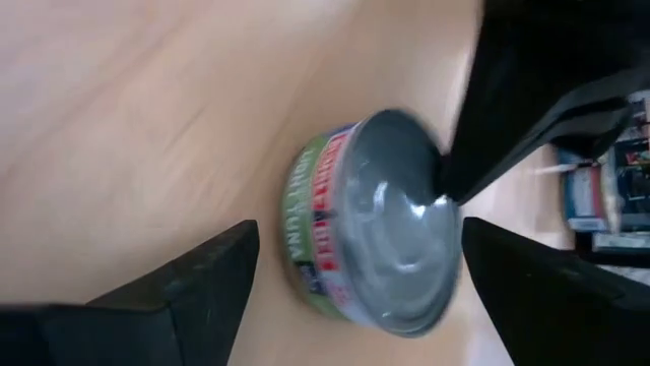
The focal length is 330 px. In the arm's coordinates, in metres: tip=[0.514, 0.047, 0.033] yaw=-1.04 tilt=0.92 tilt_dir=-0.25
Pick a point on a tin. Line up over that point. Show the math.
Tin: at (371, 224)
Where the gripper would land: (351, 240)
Error right in the image ≈ 0.012 m
Error up in the image ≈ 0.006 m
Image right, in the arm's axes = (cos(yaw), sin(yaw)) = (cos(-1.04), sin(-1.04)) = (0.506, -0.862)
Image up, in the arm's axes = (-sin(yaw), cos(yaw)) = (0.862, 0.506)
Move = error right × image right + error up × image up = 0.012 × (0.506, -0.862) + 0.006 × (0.862, 0.506) = (0.011, -0.007) m
Goal = tip + move = (0.514, 0.047) + (0.011, -0.007) = (0.525, 0.040) m
Distance to move = √(0.011² + (-0.007)²) = 0.013 m
Lined up before the move (within 0.02 m)? 0.013 < 0.02, so yes
